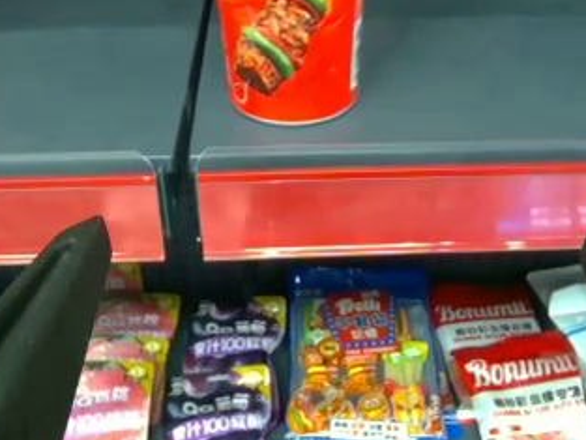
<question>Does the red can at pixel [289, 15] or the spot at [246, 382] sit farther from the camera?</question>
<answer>spot at [246, 382]</answer>
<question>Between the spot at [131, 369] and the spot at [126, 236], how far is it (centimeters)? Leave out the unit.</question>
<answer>38.4</answer>
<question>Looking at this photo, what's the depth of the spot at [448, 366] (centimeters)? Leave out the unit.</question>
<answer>63.7</answer>
